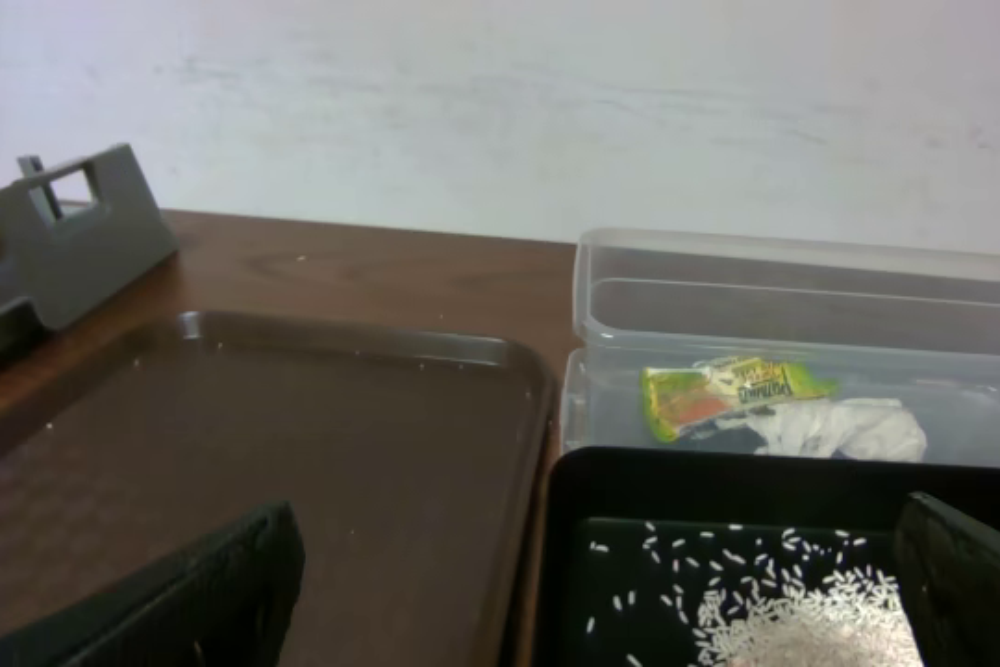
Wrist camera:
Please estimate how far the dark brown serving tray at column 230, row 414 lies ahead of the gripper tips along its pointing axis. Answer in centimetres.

23.5

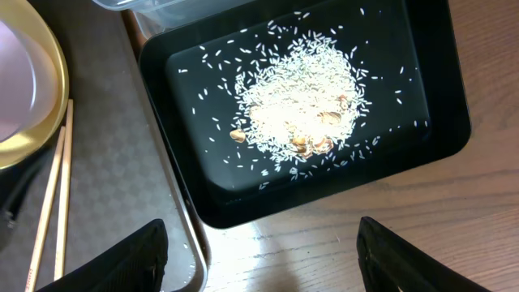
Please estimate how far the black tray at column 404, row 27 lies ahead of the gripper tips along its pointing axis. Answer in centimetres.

21.9

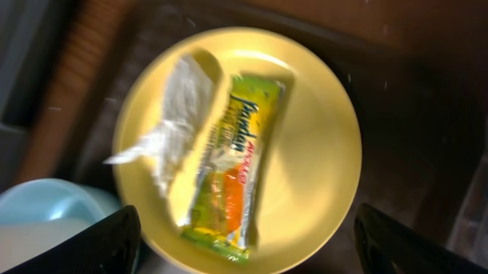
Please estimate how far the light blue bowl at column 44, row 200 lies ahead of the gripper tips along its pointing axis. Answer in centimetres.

8.7

